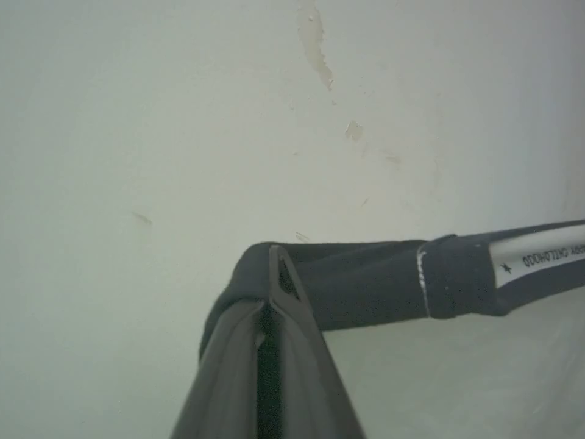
Q1. Compute the norm of the vector from point (147,191) to the pale wall at (70,122). In cm, please.
A1. Straight line: 9.3 centimetres.

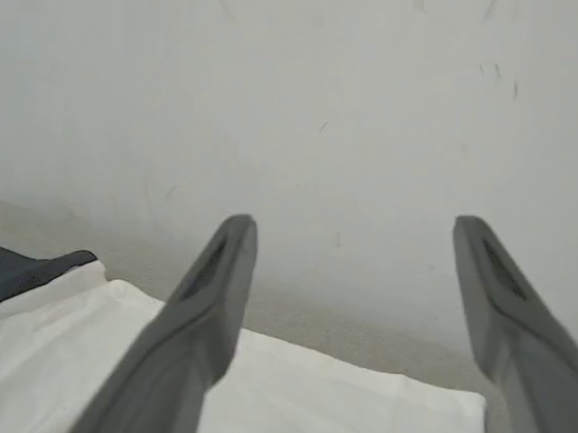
Q2. Compute the norm of the vector from point (267,45) to the garment at (39,416). In cm, please.
A2. Straight line: 36.2 centimetres.

